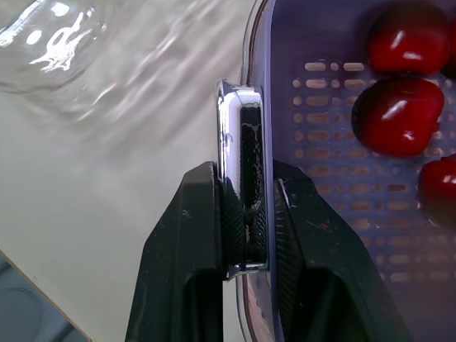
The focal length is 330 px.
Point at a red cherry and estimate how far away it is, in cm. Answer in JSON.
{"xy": [396, 112], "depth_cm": 12.8}
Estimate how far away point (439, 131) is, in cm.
14.7
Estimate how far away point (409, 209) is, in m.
0.147
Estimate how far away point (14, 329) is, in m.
0.294
